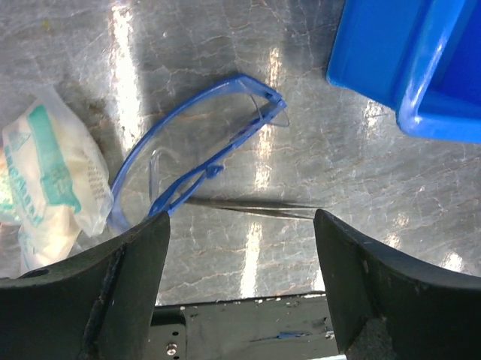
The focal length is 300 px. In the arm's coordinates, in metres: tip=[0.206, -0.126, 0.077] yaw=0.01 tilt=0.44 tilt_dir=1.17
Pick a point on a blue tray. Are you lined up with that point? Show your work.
Blue tray: at (408, 54)
Where the gripper would land: (224, 162)
Offset right in the image ≈ 0.071 m
Offset up in the image ≈ 0.076 m
Image right, in the arm's axes = (cos(yaw), sin(yaw)) = (cos(0.01), sin(0.01)) = (1.000, 0.010)
Image up, in the arm's axes = (-sin(yaw), cos(yaw)) = (-0.010, 1.000)
Move = offset right · image right + offset up · image up = 0.071 · (1.000, 0.010) + 0.076 · (-0.010, 1.000) = (0.070, 0.077) m
New position = tip + move = (0.206, -0.126) + (0.070, 0.077) = (0.276, -0.049) m
Distance to move = √(0.070² + 0.077²) = 0.104 m
Lined up (within 0.02 m)? 0.104 ≥ 0.02, so no
